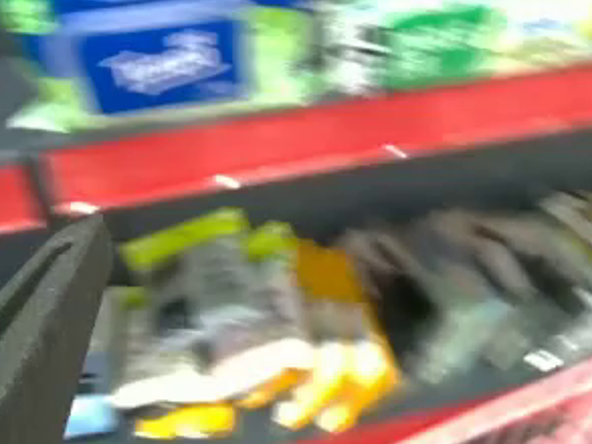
<question>What distance is the point at (590, 299) from the camera at?</question>
<answer>75.4 cm</answer>
<question>What depth would a depth sensor at the camera report for the point at (562, 354)?</question>
<answer>71.4 cm</answer>
<question>Can you tell if the point at (27, 122) is closer to the camera than the point at (273, 350)?</question>
<answer>yes</answer>
<question>Find the depth of the point at (267, 323).</question>
<answer>72.6 cm</answer>
<question>Straight-line distance, the point at (267, 323) to the point at (566, 245)?</question>
<answer>39.3 cm</answer>
<question>depth from camera for the point at (5, 107)</question>
<answer>46.0 cm</answer>
<question>Tell me the distance between the point at (5, 107) and the point at (590, 299).</question>
<answer>63.3 cm</answer>
<question>How far is the point at (566, 245) from me, looking through this camera?</question>
<answer>82.8 cm</answer>
